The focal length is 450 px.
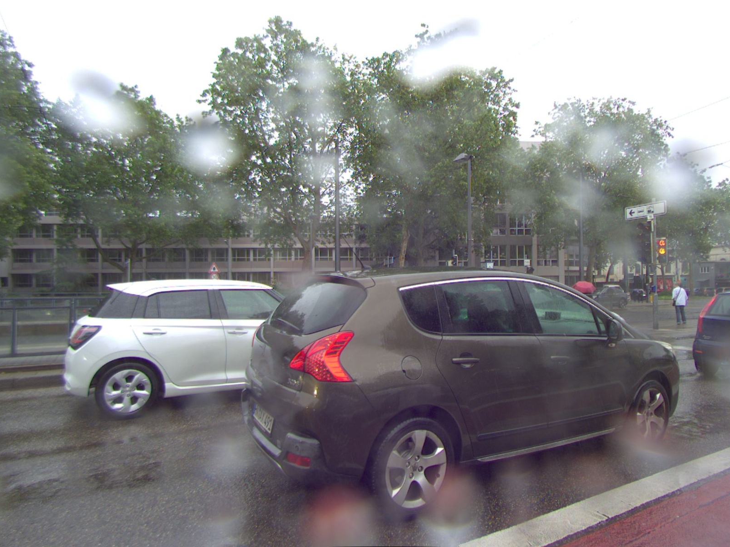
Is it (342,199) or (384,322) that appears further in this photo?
(342,199)

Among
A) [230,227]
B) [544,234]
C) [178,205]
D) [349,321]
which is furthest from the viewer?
[178,205]

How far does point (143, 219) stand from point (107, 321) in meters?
45.6

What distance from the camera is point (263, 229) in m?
44.0

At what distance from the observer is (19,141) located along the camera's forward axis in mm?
28428

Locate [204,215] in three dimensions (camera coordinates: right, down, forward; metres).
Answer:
(-18.27, -6.31, 52.49)

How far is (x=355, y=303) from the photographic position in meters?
2.90

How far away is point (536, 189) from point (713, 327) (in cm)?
4716

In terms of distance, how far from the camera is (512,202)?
51.3m

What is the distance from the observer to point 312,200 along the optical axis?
3692cm

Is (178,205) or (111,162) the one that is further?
(178,205)

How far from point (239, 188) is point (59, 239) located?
3542 cm

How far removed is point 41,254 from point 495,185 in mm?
57437

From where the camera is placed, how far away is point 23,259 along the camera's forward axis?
6034cm

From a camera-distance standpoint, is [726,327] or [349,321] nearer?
[349,321]

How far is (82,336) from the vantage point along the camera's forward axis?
500 cm

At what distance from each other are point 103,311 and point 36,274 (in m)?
68.6

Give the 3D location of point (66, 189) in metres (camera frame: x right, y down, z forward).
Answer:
(-26.96, -7.33, 42.28)

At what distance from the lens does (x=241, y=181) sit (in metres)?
38.0

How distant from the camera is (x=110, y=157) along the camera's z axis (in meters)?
46.4

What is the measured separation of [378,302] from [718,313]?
6668mm

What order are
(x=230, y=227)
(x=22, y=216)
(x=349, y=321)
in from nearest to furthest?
(x=349, y=321), (x=22, y=216), (x=230, y=227)

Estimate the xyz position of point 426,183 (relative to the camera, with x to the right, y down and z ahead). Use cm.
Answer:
(427, -589, 3048)
